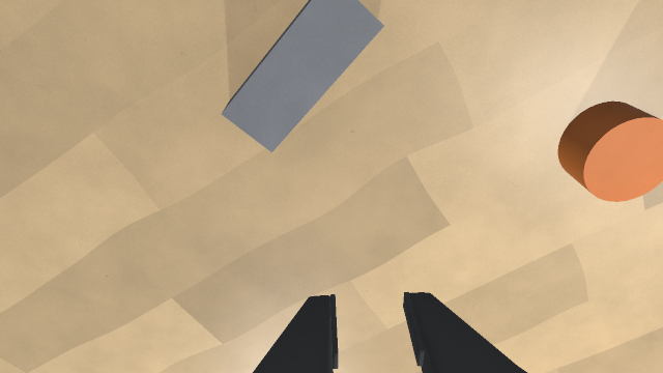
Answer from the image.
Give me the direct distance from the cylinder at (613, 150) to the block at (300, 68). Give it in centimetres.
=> 14.8 cm.
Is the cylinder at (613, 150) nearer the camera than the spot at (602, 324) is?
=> Yes.
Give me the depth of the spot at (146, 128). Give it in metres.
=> 0.210 m.
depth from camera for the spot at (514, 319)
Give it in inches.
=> 11.0 in.
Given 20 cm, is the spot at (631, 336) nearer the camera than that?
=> No.
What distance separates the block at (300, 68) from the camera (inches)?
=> 7.0 in.
